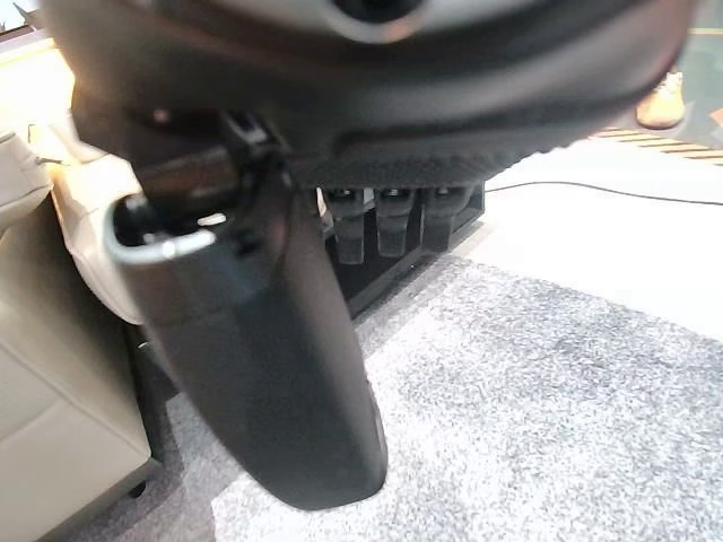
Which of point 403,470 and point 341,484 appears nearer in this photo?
point 341,484

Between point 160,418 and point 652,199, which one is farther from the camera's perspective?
point 652,199

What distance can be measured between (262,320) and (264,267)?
0.034 feet

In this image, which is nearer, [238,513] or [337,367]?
[337,367]

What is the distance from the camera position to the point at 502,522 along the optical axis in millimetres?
347

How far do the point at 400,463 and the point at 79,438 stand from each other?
36.1 cm

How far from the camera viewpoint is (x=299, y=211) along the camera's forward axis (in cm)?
6.6

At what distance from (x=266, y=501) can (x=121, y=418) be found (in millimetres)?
199

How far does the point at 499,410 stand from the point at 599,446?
0.354 ft

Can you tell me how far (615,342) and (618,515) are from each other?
0.223 m

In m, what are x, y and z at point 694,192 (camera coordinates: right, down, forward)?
(0.668, -0.170, 0.665)

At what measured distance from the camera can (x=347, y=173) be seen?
6.6 centimetres

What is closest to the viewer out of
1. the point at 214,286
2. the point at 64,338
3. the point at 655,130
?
the point at 214,286

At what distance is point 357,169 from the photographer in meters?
0.065

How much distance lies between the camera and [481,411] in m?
0.440

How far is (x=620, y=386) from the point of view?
0.423 m

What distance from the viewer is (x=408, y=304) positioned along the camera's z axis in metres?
0.622

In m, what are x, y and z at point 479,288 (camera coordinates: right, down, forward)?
(0.217, 0.017, 0.607)

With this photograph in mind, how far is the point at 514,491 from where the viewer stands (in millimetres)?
366

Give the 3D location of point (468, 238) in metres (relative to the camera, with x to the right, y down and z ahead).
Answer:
(0.236, -0.086, 0.729)

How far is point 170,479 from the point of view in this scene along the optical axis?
0.480m

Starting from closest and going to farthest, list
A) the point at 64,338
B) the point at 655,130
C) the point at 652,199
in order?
1. the point at 64,338
2. the point at 652,199
3. the point at 655,130

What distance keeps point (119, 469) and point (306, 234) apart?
19.42 inches
